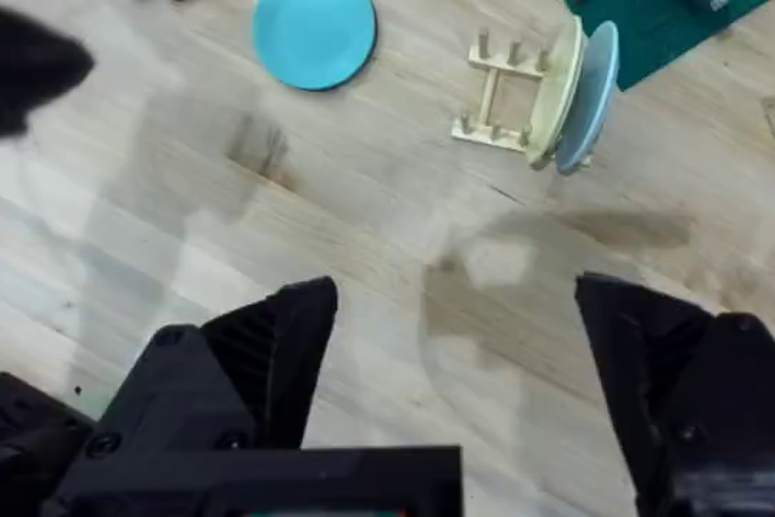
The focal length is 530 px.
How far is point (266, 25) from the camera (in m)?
0.487
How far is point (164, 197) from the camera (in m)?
0.502
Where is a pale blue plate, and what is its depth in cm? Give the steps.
Pixel: (313, 33)
Edge pixels: (254, 45), (373, 45)
Size in pixels = 373 - 254 = 119 px
True size ≈ 11.2 cm
Distance from the camera = focal length × true size / size in pixels = 530 × 11.2 / 119 = 49.9 cm
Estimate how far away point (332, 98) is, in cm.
49.0
